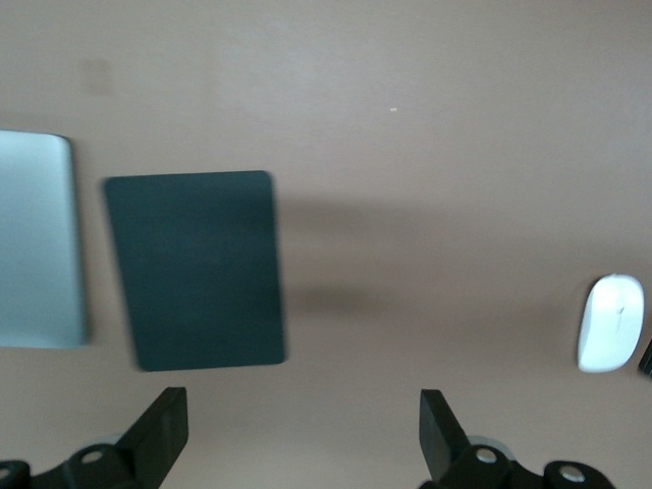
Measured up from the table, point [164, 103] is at 0.000 m.
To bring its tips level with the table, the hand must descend 0.241 m.
